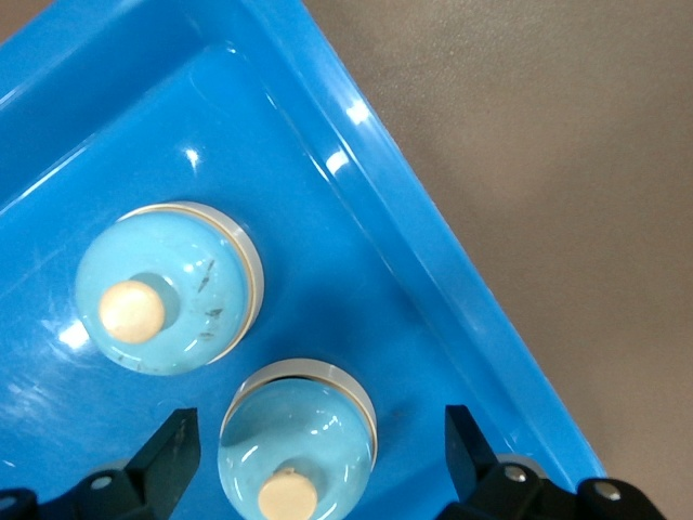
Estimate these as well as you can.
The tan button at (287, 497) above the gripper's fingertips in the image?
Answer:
No.
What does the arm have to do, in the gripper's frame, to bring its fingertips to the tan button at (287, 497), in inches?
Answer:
Left by 0.4 in, down by 0.6 in and back by 1.1 in.
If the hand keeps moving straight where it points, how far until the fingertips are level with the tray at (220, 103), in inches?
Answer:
0.3 in.
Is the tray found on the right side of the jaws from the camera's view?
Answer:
No.
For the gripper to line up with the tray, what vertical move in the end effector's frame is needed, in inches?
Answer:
Up by 4.7 in.
